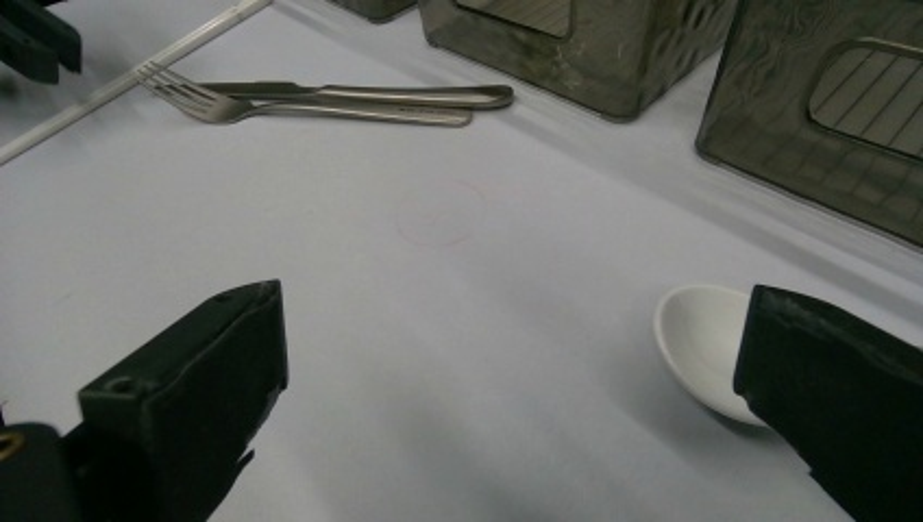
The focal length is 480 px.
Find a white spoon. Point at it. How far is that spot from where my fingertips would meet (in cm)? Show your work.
Where the fingertips would meet: at (498, 288), depth ≈ 11.2 cm
White spoon: at (699, 318), depth ≈ 14.5 cm
Ahead = object depth − fingertip depth = 14.5 − 11.2 = 3.3 cm
Right of the fingertips ≈ 6.5 cm
Down from the fingertips ≈ 1.1 cm
Total distance = √(ahead² + right² + down²) = √(3.3² + 6.5² + 1.1²) = 7.4 cm
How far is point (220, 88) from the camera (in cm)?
28.9
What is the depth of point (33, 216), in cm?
23.8
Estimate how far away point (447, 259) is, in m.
0.185
